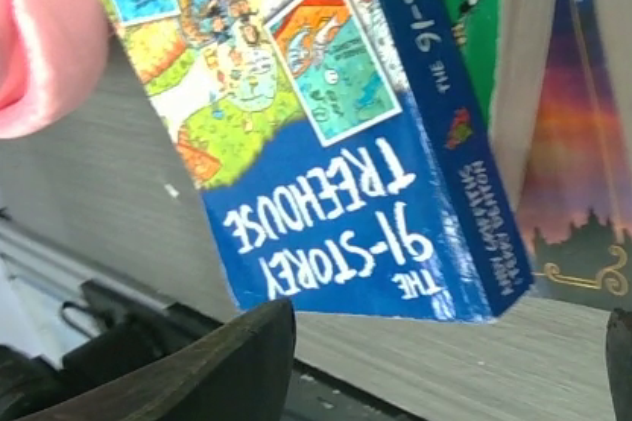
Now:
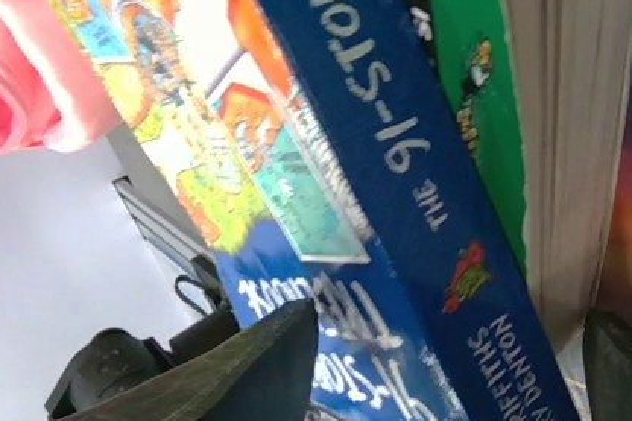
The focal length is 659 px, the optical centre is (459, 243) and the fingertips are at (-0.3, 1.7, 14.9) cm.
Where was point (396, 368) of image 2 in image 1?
[401, 210]
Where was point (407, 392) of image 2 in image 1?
[407, 231]
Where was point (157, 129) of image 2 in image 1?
[178, 77]
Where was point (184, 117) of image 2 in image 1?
[225, 52]
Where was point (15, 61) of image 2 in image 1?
[6, 34]
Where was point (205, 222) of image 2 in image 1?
[204, 161]
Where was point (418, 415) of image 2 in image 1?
[412, 251]
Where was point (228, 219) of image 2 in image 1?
[241, 143]
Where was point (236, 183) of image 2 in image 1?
[267, 98]
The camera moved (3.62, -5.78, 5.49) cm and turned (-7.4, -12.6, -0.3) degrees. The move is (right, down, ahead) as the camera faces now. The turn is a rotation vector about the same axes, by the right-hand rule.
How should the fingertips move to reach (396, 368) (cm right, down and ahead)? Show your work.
In image 1: (401, 210)
Lens distortion: small
With the camera's turn undone = (401, 210) rotated by (7.4, 12.6, 0.3) degrees = (547, 123)
Disparity in y = 123 - 368 = -245 px
Pixels from centre = 123 - 243 = -120 px
Depth = (focal length * move down - pixels from centre * move ahead) / disparity = (659 * (-5.78) - (-120) * 5.49) / (-245) = (-3809.02 - (-658.8)) / (-245) = -3150.22 / (-245) = 12.9 cm
Right of the camera = (x - centre x) * depth / focal length = (396 - 459) * 12.9 / 659 = -1.2 cm
Down from the camera = (y - centre y) * depth / focal length = (368 - 243) * 12.9 / 659 = 2.4 cm
Offset = (right, down, depth) - fingertips = (-1.2, 2.4, 12.9) - (-0.3, 1.7, 14.9) = (-0.9, 0.7, -2.0) cm
If I closed now, would that point be between the fingertips? maybe
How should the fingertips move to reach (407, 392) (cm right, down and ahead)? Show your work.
In image 1: (407, 231)
Lens distortion: small
With the camera's turn undone = (407, 231) rotated by (7.4, 12.6, 0.3) degrees = (553, 145)
Disparity in y = 145 - 392 = -247 px
Pixels from centre = 145 - 243 = -98 px
Depth = (focal length * move down - pixels from centre * move ahead) / disparity = (659 * (-5.78) - (-98) * 5.49) / (-247) = (-3809.02 - (-538.02)) / (-247) = -3271 / (-247) = 13.2 cm
Right of the camera = (x - centre x) * depth / focal length = (407 - 459) * 13.2 / 659 = -1.0 cm
Down from the camera = (y - centre y) * depth / focal length = (392 - 243) * 13.2 / 659 = 3.0 cm
Offset = (right, down, depth) - fingertips = (-1.0, 3.0, 13.2) - (-0.3, 1.7, 14.9) = (-0.7, 1.3, -1.7) cm
If I closed now, would that point be between the fingertips? yes
